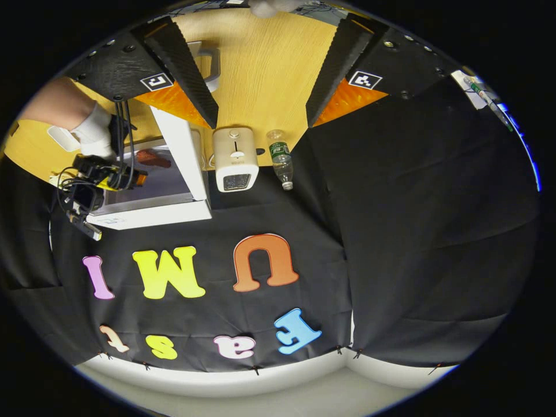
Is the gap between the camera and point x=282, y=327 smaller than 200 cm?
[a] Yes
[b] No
a

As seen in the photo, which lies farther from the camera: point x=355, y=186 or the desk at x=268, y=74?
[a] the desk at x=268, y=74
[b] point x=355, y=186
b

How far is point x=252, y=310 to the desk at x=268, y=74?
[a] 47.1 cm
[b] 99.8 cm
b

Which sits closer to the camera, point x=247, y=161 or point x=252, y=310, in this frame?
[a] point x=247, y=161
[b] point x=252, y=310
a

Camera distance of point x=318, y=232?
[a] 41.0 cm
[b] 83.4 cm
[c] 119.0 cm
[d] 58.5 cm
b

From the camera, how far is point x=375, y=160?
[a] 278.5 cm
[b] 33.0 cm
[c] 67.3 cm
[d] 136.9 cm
c

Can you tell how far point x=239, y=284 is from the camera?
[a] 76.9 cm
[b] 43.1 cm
a

